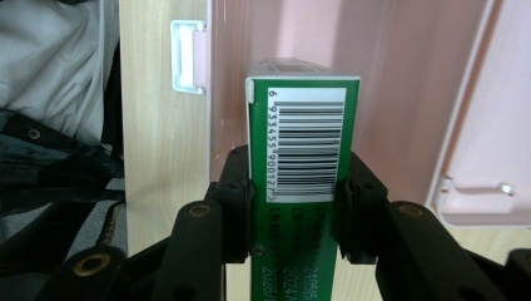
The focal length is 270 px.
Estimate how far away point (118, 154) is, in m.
0.40
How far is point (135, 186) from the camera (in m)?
0.33
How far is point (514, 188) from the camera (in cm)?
22.4
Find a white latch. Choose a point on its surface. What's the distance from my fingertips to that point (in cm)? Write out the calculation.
Where the fingertips would meet: pixel (286, 166), depth ≈ 11.2 cm
White latch: pixel (190, 83), depth ≈ 18.2 cm
Ahead = object depth − fingertip depth = 18.2 − 11.2 = 7.0 cm
Right of the fingertips ≈ -5.8 cm
Down from the fingertips ≈ -5.1 cm
Straight-line distance = √(ahead² + right² + down²) = √(7.0² + (-5.8)² + (-5.1)²) = 10.4 cm
